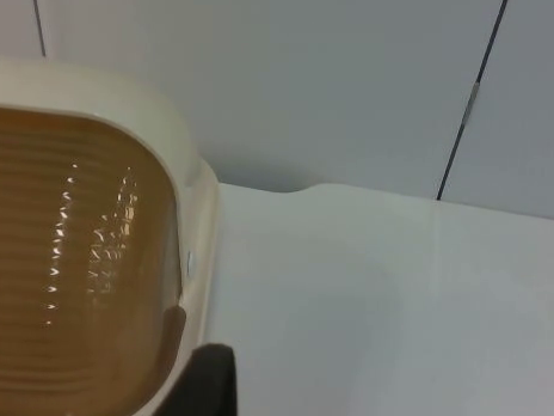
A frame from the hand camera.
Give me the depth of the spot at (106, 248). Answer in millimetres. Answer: 385 mm
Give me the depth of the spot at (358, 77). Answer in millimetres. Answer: 651 mm
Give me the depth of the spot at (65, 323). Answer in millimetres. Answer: 379 mm
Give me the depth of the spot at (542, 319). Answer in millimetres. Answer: 636 mm
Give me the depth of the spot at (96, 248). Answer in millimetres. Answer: 382 mm
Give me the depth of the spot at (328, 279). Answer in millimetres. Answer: 646 mm
